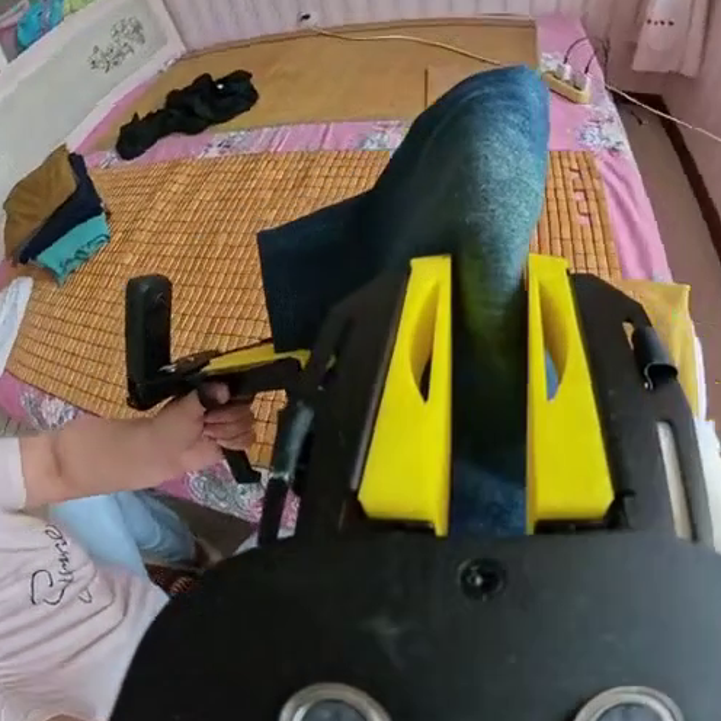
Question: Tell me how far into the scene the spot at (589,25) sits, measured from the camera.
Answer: 127 centimeters

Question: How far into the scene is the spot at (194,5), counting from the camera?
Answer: 169 centimeters

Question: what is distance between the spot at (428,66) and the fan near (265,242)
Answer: not visible

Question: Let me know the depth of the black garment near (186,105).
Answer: 138 centimeters

